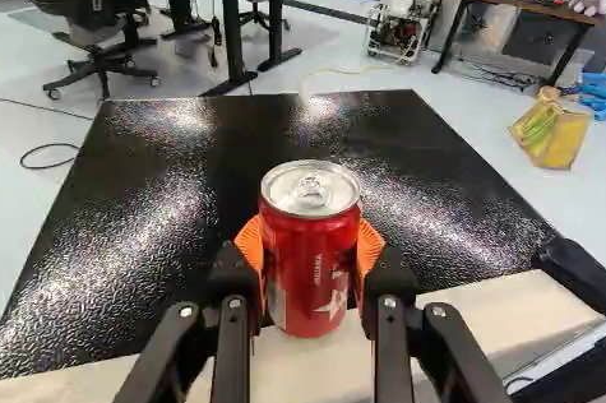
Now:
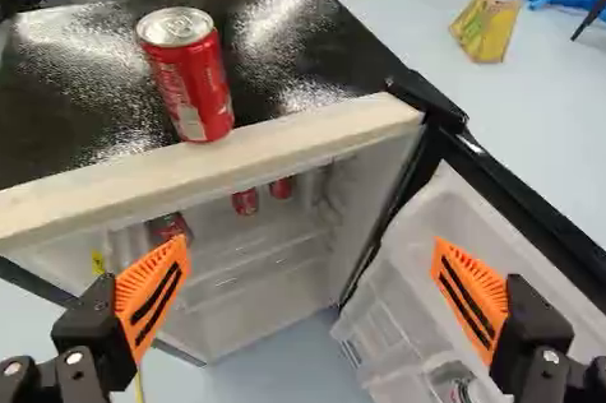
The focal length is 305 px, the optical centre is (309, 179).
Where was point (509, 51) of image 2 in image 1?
[577, 160]
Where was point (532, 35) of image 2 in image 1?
[598, 144]
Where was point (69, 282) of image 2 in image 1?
out of view
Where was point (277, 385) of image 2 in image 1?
out of view
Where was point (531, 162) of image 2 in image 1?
out of view
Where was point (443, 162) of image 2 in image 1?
out of view
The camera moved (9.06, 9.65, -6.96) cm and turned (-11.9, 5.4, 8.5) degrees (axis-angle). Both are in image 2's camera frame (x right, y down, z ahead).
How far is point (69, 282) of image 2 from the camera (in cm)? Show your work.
In image 1: out of view, so can't triangulate
Estimated depth ≈ 31.0 cm
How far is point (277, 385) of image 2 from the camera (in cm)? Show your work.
In image 1: out of view, so can't triangulate
Estimated depth ≈ 83.6 cm
